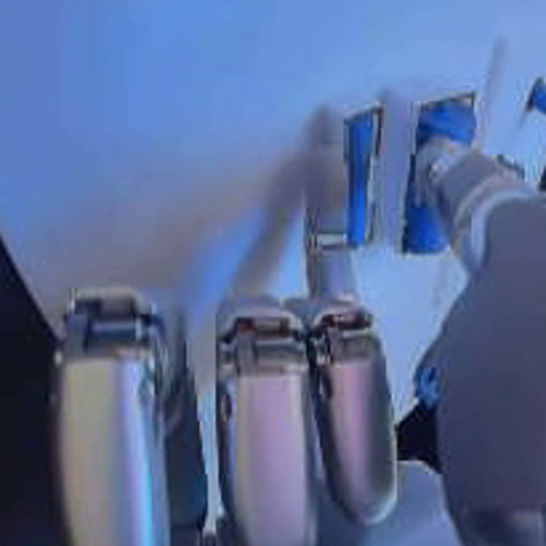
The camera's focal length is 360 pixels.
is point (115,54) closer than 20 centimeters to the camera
yes
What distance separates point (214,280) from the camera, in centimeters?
14.8 centimeters
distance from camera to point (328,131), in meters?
0.140 meters
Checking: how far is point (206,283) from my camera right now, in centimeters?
14.6 centimeters
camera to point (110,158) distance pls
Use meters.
0.106 meters
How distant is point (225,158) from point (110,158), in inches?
1.5 inches
